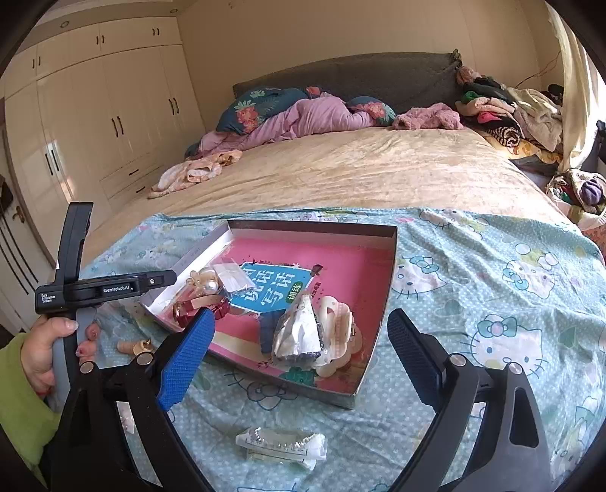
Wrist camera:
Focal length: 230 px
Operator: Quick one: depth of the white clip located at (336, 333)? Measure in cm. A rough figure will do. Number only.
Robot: 19
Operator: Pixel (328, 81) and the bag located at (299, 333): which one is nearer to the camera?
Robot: bag located at (299, 333)
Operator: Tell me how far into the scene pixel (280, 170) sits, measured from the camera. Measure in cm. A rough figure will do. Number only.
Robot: 79
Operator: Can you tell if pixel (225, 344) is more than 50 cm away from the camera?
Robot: No.
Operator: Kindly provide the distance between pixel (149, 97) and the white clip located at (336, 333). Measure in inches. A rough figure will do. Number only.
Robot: 112
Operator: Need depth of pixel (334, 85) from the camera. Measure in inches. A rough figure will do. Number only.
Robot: 63
